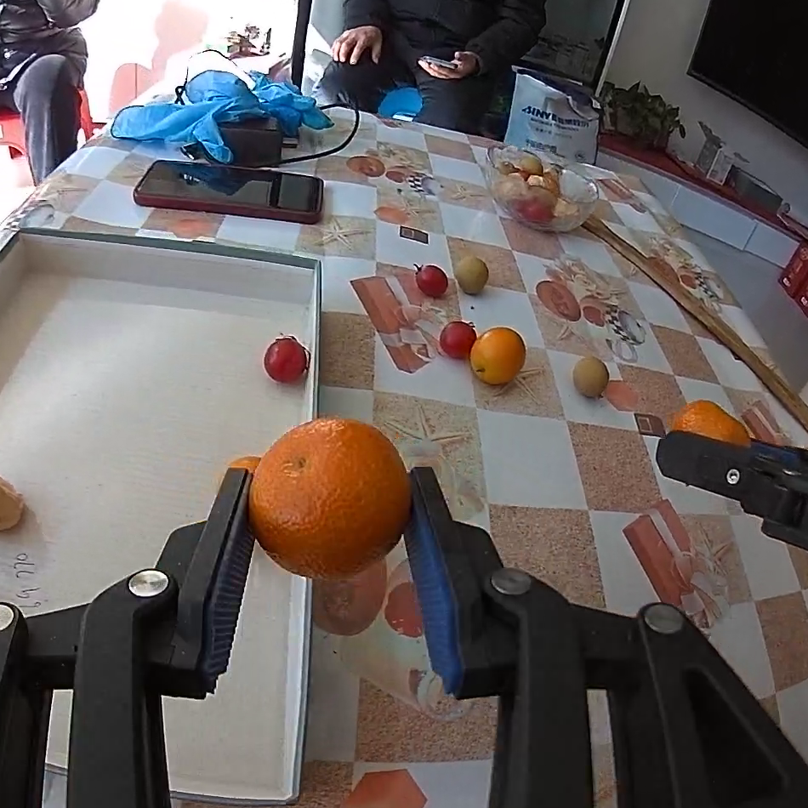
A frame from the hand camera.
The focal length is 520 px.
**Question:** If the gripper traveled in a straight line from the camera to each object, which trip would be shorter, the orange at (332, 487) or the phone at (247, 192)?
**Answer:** The orange.

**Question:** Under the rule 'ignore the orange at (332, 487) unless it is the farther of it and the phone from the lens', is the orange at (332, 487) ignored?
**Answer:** Yes.

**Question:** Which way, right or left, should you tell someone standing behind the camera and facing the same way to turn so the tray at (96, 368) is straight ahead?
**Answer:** Left.

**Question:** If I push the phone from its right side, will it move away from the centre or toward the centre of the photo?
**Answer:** Away from the centre.

